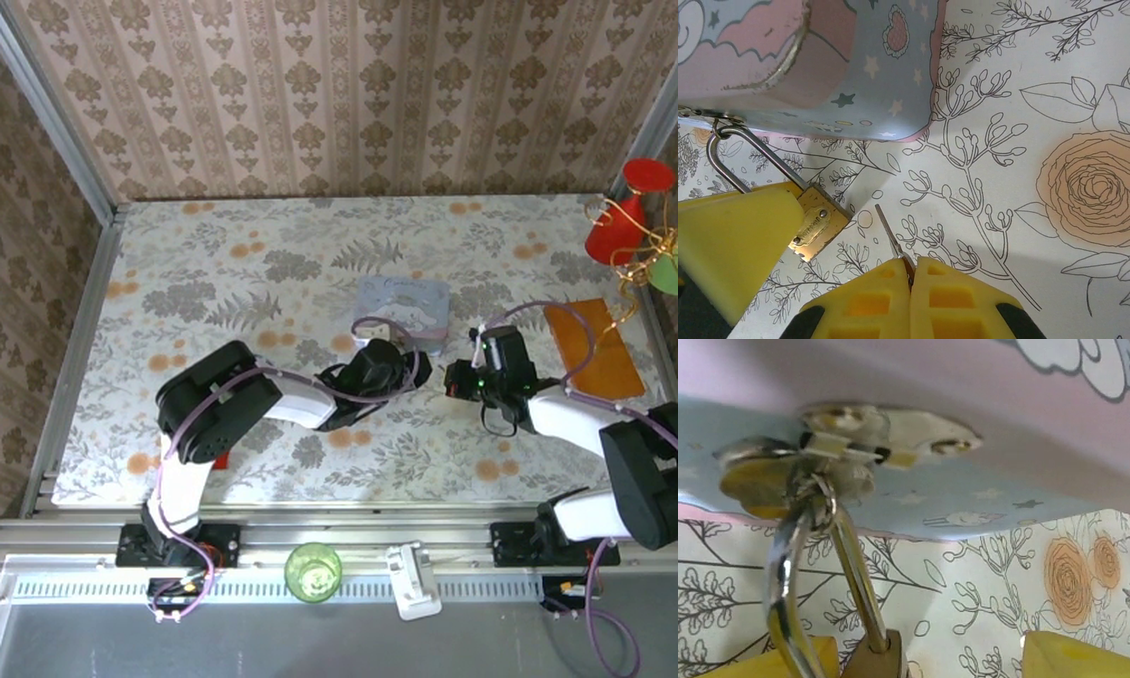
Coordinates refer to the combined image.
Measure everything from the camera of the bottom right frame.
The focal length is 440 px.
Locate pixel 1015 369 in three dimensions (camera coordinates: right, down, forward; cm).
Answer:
(1.2, -1.5, 4.7)

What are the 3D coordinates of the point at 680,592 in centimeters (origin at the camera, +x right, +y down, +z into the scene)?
(-4.5, 1.7, 8.9)

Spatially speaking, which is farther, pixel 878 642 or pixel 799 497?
pixel 878 642

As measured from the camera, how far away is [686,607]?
89mm

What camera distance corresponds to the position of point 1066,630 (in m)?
0.18

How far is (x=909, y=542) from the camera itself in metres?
0.13

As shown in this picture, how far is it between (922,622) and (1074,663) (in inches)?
2.36

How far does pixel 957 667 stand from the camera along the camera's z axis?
0.440 feet

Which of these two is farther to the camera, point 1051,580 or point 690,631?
point 1051,580

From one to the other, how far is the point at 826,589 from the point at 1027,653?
5.0 cm

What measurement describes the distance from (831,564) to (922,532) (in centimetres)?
2.6

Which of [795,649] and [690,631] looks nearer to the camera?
[795,649]

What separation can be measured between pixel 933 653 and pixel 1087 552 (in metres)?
0.11

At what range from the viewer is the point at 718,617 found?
9.3 cm

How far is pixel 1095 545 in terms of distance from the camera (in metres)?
0.21

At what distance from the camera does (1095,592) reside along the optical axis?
202 millimetres

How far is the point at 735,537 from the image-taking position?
98 mm
